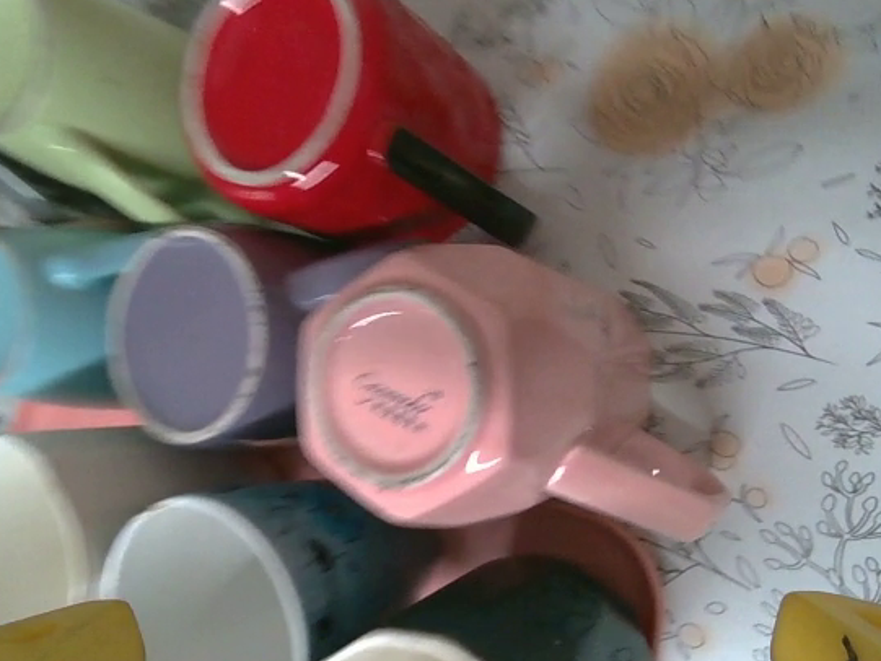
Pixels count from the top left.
(1) Which is farther from the tips of the gripper's fingers, the light blue mug at pixel 23,329 or the pink mug at pixel 474,385?
Solution: The light blue mug
(2) Keeping the camera still, which direction would the handle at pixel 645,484 have to move to be centred left-to-right in the image? Answer left or right.
Solution: Left
(3) i'm wondering: would 0.09 m forward take the fingertips past the handle?
Solution: Yes
(4) is the light blue mug at pixel 23,329 down or up from the handle in the frame
Solution: Up
